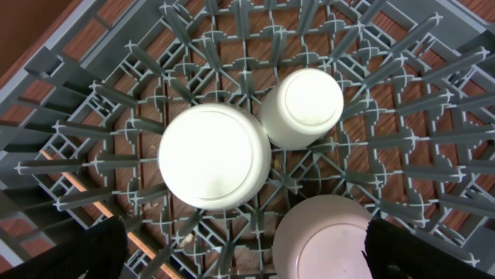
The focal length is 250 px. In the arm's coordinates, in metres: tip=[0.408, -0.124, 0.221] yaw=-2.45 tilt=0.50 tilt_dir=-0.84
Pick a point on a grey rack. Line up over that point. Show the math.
Grey rack: pixel (449, 31)
Spot straight below the gripper: (248, 187)
Gap right in the image ≈ 0.236 m
Gap up in the image ≈ 0.178 m
Image right, in the arm's axes = (cos(yaw), sin(yaw)) = (cos(-2.45), sin(-2.45)) = (-0.770, -0.638)
Image up, in the arm's axes = (-sin(yaw), cos(yaw)) = (0.638, -0.770)
Move = gap right · image right + gap up · image up = 0.236 · (-0.770, -0.638) + 0.178 · (0.638, -0.770) = (-0.068, -0.288) m
New position = tip + move = (0.408, -0.124) + (-0.068, -0.288) = (0.340, -0.412) m
Length of the move = √((-0.068)² + (-0.288)²) = 0.296 m
Lined up before moving (within 0.02 m)? 0.296 ≥ 0.02, so no
